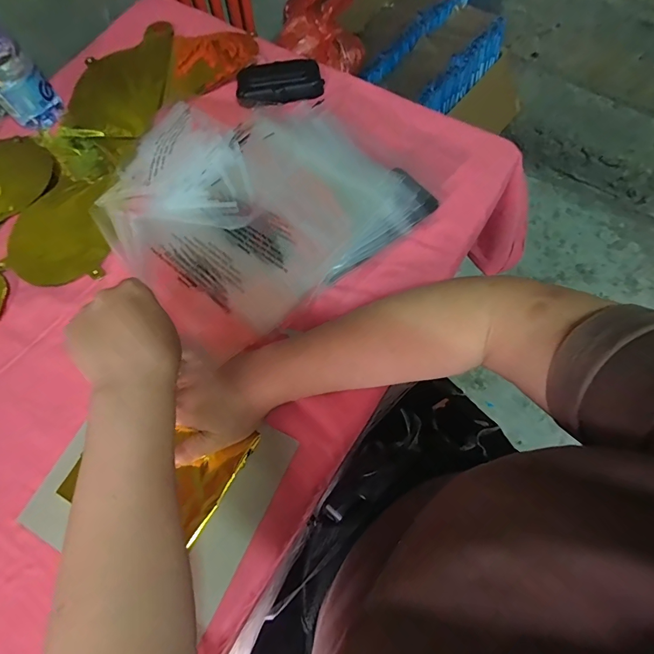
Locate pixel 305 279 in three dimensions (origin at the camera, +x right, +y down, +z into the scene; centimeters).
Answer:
(-2.1, -4.8, 38.8)

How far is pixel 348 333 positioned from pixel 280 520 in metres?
0.16

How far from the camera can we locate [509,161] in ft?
1.46

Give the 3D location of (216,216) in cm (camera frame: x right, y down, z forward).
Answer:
(-12.2, -12.2, 42.7)

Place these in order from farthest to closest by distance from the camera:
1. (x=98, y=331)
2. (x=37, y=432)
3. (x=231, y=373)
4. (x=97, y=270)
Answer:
1. (x=97, y=270)
2. (x=37, y=432)
3. (x=231, y=373)
4. (x=98, y=331)

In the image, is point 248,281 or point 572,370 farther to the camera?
point 248,281

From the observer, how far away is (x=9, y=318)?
1.336 feet

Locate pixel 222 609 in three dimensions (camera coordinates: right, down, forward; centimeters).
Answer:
(-7.9, 21.3, 29.0)

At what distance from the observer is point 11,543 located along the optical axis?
329 mm

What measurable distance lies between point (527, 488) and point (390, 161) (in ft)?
1.19

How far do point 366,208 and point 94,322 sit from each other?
277mm

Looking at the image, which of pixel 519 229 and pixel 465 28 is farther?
pixel 465 28

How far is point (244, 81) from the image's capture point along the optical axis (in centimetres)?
48.7

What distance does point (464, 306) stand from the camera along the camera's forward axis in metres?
0.29

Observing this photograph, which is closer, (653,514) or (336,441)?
(653,514)

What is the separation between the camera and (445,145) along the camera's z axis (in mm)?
441

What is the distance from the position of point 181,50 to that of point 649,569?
2.188 feet

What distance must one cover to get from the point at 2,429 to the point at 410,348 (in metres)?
0.39

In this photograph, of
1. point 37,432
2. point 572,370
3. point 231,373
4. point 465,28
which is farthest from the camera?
point 465,28

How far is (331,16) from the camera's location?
81.7 cm

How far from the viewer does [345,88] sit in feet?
1.61

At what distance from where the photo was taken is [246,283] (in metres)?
0.39

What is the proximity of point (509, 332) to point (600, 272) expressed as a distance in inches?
46.82
